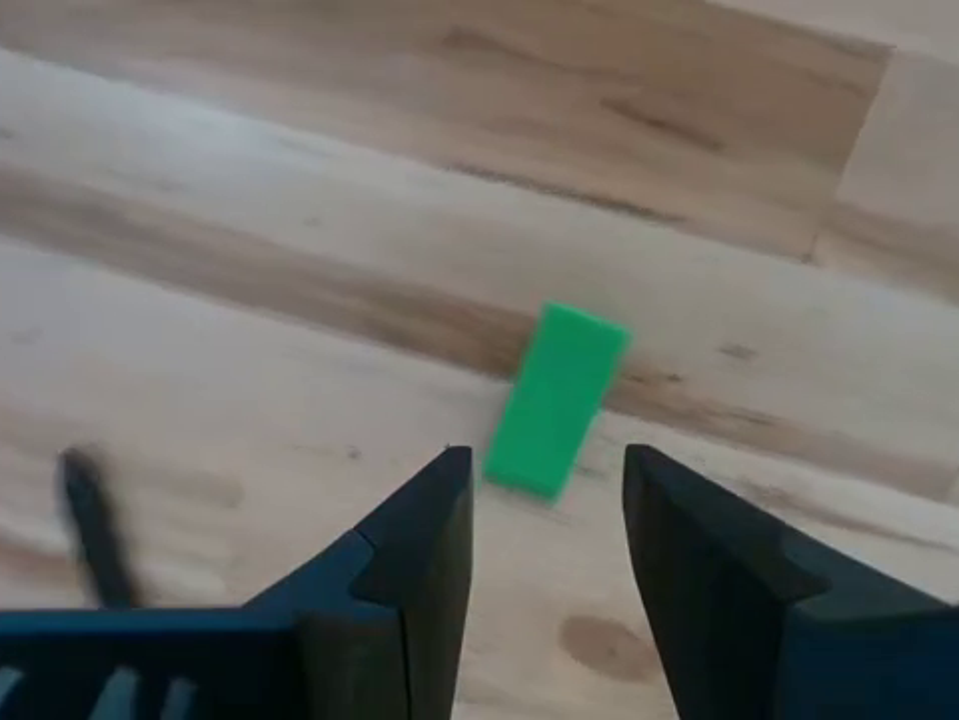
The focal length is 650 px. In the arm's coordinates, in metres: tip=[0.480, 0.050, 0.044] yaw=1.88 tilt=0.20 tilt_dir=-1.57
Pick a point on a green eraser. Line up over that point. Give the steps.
Green eraser: at (572, 361)
Spot straight below the gripper: (576, 387)
Error right in the image ≈ -0.001 m
Error up in the image ≈ 0.006 m
Image right, in the arm's axes = (cos(yaw), sin(yaw)) = (cos(1.88), sin(1.88)) = (-0.304, 0.953)
Image up, in the arm's axes = (-sin(yaw), cos(yaw)) = (-0.953, -0.304)
Move = error right × image right + error up × image up = -0.001 × (-0.304, 0.953) + 0.006 × (-0.953, -0.304) = (-0.005, -0.003) m
Goal = tip + move = (0.480, 0.050) + (-0.005, -0.003) = (0.475, 0.047) m
Length of the move = √((-0.005)² + (-0.003)²) = 0.006 m
Lined up already (within 0.02 m)? 0.006 < 0.02, so yes
